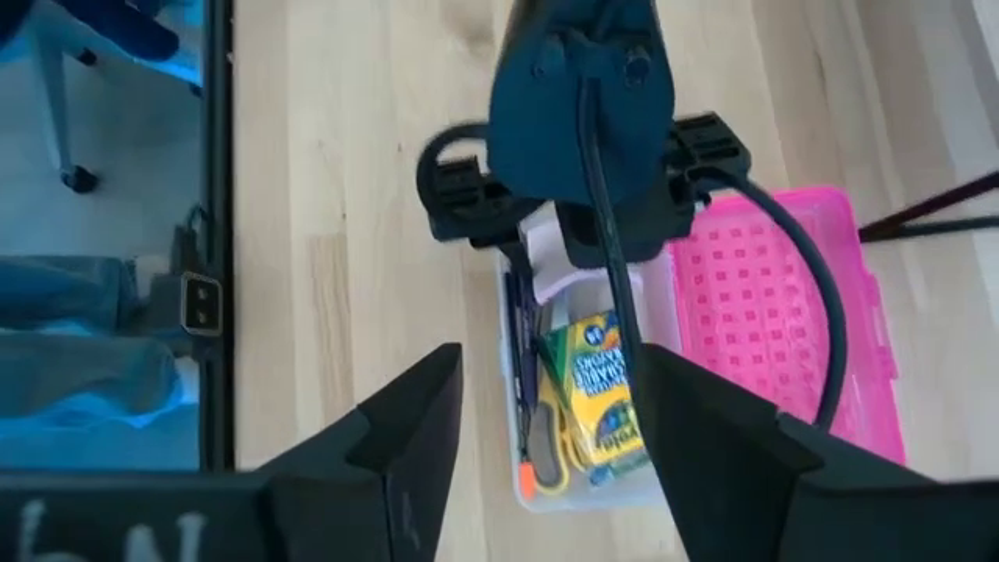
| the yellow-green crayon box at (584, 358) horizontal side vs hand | right |
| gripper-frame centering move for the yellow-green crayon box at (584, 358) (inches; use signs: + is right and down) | 2, 5 |
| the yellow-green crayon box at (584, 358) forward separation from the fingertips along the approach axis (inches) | 9 |
